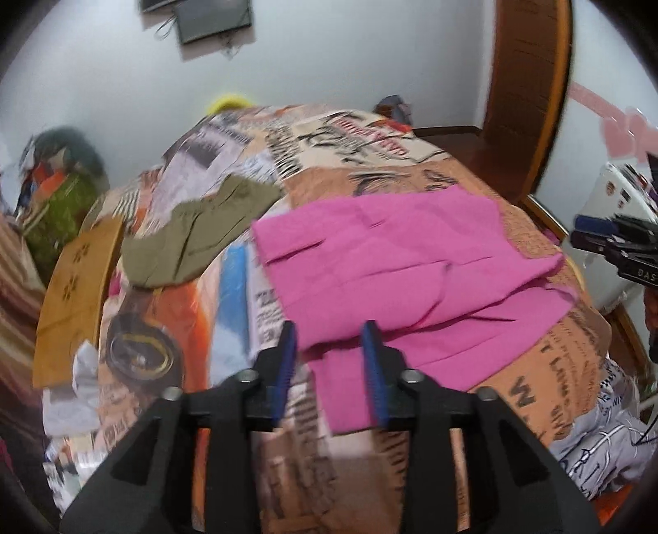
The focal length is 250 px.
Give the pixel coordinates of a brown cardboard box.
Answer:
(74,296)

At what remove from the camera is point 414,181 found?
0.416 metres

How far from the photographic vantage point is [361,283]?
7.26 inches

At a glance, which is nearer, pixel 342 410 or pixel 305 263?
pixel 342 410

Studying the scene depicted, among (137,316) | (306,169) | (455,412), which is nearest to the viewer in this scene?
(455,412)

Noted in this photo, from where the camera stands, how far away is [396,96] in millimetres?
1376

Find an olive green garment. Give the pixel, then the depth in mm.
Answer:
(197,238), 409 mm

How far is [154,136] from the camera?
3.548 ft

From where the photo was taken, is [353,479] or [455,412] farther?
[353,479]

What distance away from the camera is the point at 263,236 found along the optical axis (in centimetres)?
22.3

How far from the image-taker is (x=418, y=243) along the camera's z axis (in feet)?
0.712

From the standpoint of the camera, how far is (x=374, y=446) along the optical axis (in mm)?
119

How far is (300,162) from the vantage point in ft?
1.463

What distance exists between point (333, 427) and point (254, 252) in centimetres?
20.8

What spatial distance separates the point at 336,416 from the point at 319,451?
0.026 metres

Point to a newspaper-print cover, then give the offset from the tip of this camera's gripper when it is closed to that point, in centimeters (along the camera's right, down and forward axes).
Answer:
(534, 369), offset (14.8, 4.1, -0.5)

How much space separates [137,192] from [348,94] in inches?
53.77

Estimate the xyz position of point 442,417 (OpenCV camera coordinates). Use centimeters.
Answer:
(3.2, 4.3, 5.7)

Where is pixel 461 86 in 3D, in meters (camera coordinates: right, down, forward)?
(1.128, -1.535, 1.548)

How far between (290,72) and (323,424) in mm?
1619
